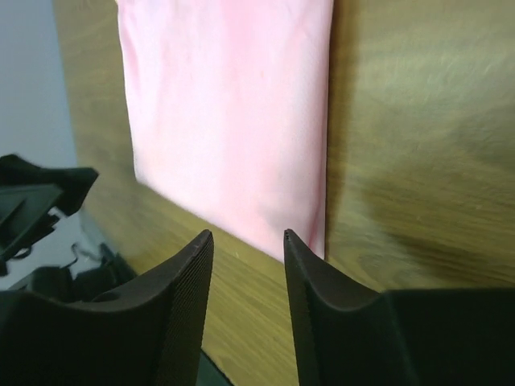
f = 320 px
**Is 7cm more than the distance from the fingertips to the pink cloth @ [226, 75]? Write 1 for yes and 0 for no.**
0

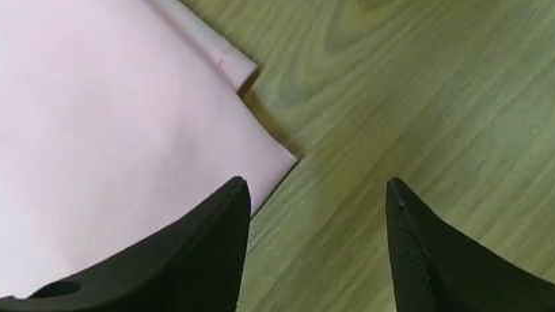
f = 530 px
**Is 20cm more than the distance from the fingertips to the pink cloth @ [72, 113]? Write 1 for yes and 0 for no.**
1

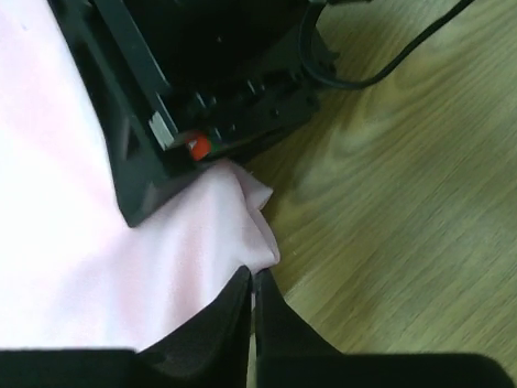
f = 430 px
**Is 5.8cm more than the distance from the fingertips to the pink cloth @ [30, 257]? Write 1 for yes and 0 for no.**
0

